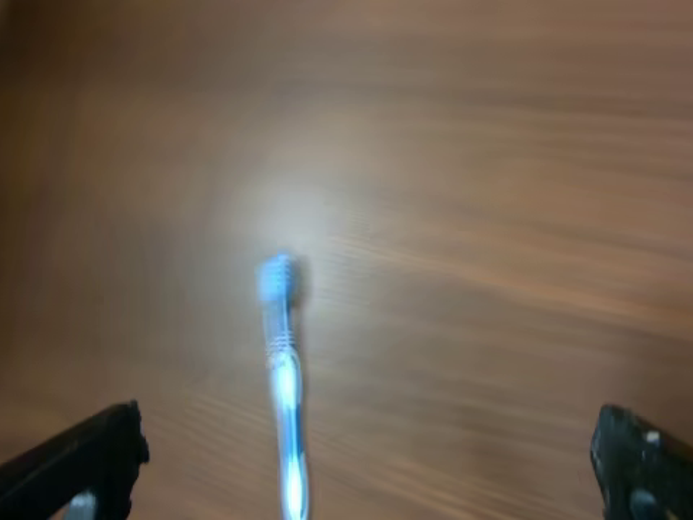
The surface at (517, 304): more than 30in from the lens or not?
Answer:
no
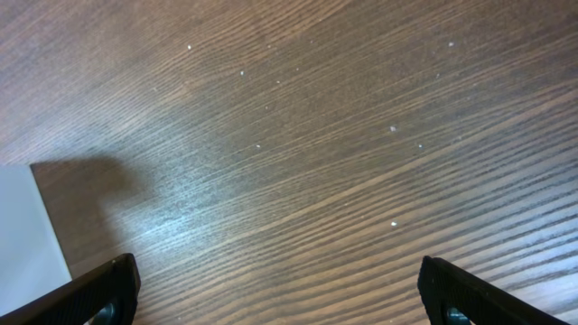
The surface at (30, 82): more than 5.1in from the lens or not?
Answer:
yes
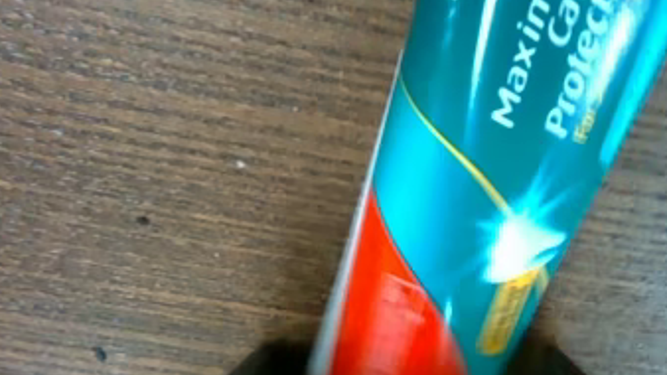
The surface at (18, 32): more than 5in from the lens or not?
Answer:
no
